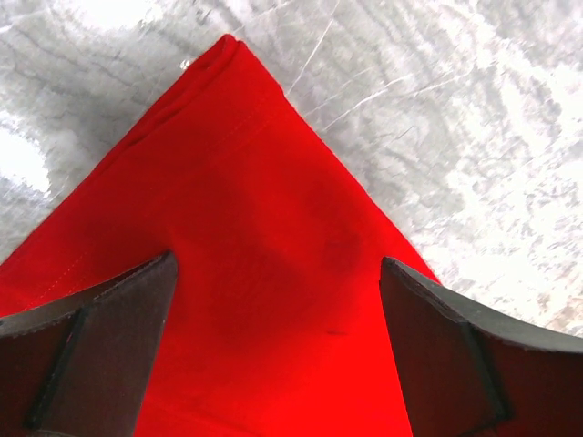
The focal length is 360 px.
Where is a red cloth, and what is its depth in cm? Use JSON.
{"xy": [276, 348], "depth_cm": 18.3}
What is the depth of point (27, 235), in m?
0.13
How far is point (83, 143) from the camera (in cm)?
12.5
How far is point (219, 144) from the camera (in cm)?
13.6
